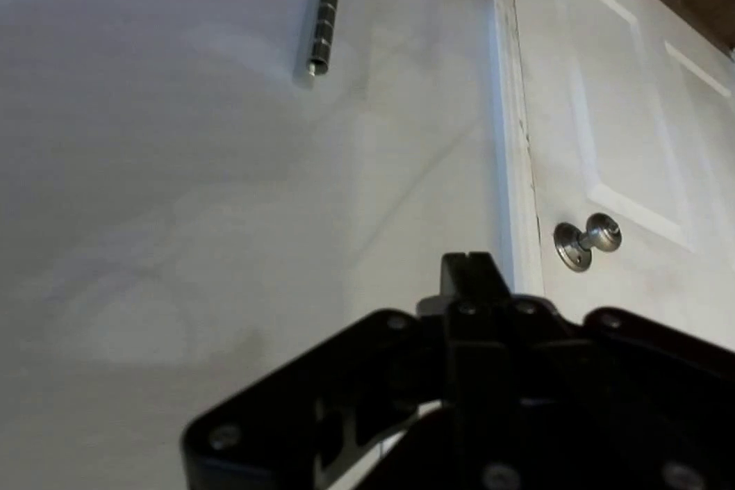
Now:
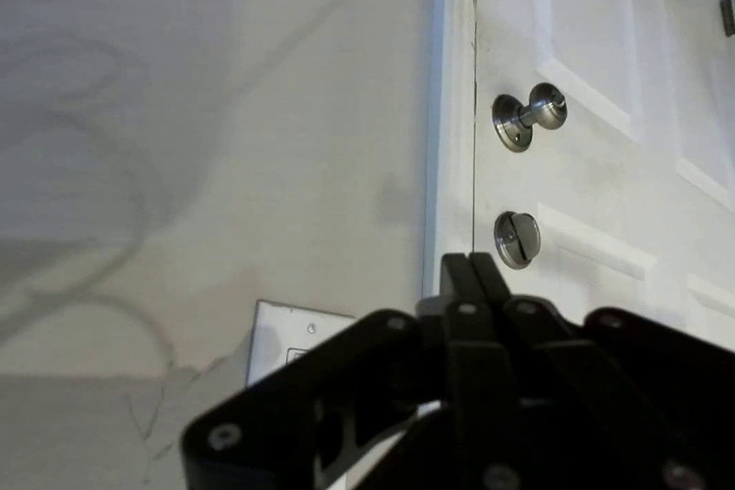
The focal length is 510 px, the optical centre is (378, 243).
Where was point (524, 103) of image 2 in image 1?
[582, 229]
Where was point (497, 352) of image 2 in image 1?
on the gripper
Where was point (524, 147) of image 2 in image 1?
[586, 267]
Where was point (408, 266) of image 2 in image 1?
hidden
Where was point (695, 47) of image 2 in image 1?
[733, 153]
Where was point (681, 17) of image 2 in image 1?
[716, 129]
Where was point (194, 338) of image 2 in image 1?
hidden
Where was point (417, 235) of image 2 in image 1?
hidden
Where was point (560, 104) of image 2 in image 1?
[615, 231]
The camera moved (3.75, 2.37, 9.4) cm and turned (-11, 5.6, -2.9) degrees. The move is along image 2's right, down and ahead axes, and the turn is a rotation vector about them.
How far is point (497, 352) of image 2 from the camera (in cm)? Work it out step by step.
Same point in image 1: it moves with the camera, so can't triangulate
Depth by eye ≈ 10.2 cm
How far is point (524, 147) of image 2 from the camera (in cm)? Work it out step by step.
Same point in image 1: (586, 267)
Lens distortion: small
Without the rotation = (586, 267) rotated by (11, -5.6, 2.9) degrees = (532, 178)
Shift in y = 178 − 147 = 31 px
Pixels from centre = 178 − 243 = -65 px
Depth = (focal length × move down − pixels from centre × move ahead) ÷ shift = (510 × 2.37 − (-65) × 9.4) ÷ 31 = (1208.7 − (-611)) ÷ 31 = 1819.7 ÷ 31 = 58.7 cm
